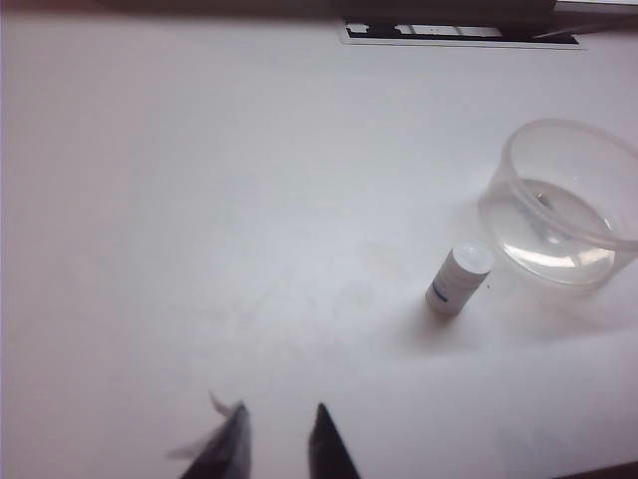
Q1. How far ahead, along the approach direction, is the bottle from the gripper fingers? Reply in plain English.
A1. Only counting the approach direction, the bottle is forward of the fingertip plane by 0.219 meters.

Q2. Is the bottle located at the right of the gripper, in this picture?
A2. yep

